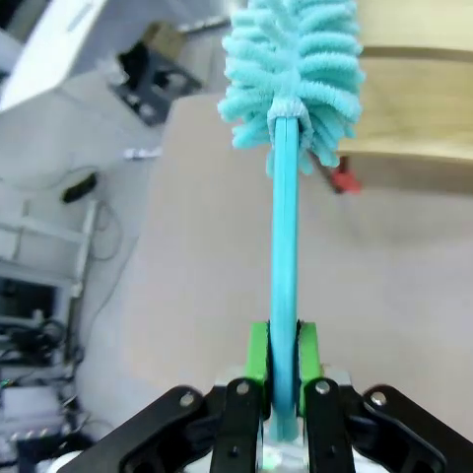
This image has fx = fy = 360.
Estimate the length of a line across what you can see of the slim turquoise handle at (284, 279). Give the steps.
Actual span ≈ 1.0 cm
Opposite edges: (271, 279), (296, 279)
Apparent span = 296 - 271 = 25 px
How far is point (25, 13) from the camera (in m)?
3.81
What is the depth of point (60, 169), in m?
2.24
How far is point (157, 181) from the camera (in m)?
0.70
